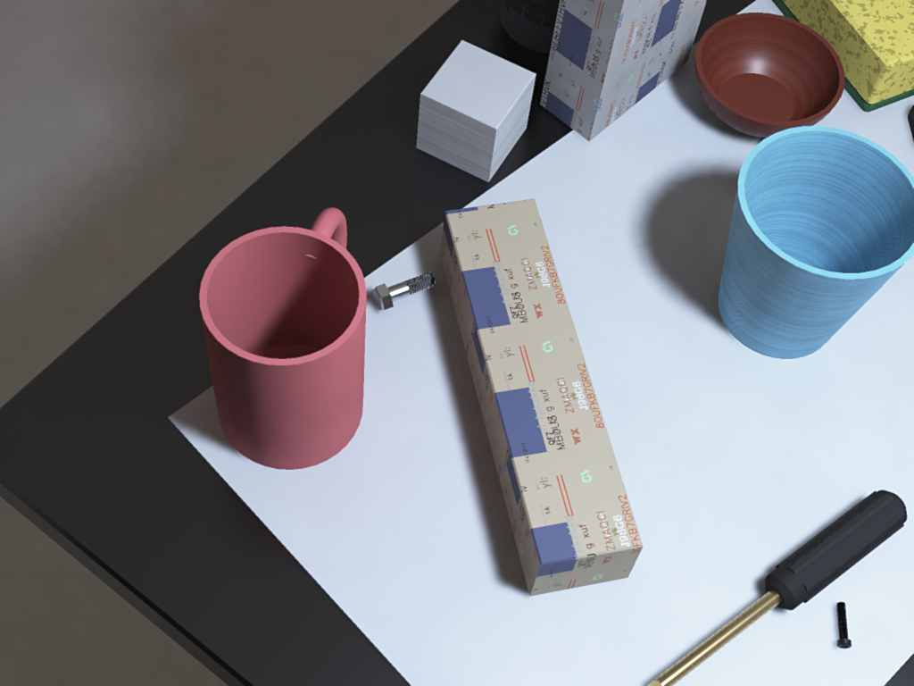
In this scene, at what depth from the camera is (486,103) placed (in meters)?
0.688

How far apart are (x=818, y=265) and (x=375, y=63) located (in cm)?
119.5

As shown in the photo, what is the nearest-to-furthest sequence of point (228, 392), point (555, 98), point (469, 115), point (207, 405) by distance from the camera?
1. point (228, 392)
2. point (207, 405)
3. point (469, 115)
4. point (555, 98)

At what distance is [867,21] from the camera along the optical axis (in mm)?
743

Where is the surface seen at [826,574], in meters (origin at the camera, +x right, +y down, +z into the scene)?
(0.164, 0.103, 0.593)

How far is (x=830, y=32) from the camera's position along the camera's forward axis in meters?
0.763

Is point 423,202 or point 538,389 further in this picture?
point 423,202

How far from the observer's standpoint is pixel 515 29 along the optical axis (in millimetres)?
766

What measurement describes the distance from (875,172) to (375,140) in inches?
10.32

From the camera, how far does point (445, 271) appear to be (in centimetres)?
68.0

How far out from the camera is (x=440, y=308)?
0.672 metres

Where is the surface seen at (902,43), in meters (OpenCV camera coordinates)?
(0.246, -0.166, 0.737)

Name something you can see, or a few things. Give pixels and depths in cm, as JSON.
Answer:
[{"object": "box", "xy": [537, 400], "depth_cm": 60.5}, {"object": "cube", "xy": [474, 110], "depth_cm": 68.5}]

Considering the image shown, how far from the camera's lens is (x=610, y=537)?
0.573 metres

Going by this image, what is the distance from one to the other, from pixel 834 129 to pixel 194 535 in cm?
35.3

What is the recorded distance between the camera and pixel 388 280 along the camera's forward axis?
2.226 feet

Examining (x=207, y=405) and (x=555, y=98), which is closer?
(x=207, y=405)

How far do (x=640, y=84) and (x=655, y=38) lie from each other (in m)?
0.034
